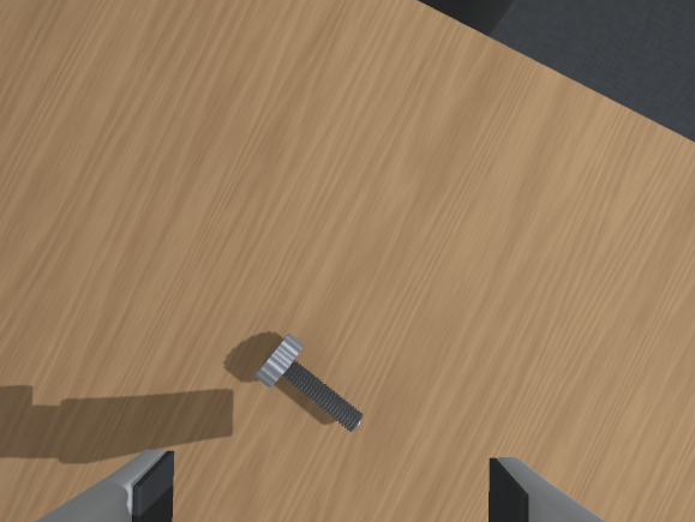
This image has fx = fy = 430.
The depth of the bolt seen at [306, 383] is 22.3 centimetres.
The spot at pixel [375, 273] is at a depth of 24.6 centimetres.
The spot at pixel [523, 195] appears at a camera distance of 25.2 centimetres.
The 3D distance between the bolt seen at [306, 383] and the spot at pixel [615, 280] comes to 18.7 centimetres.
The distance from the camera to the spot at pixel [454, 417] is 24.6 centimetres.
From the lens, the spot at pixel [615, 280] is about 25.3 centimetres away.
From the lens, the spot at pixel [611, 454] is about 25.0 centimetres away.
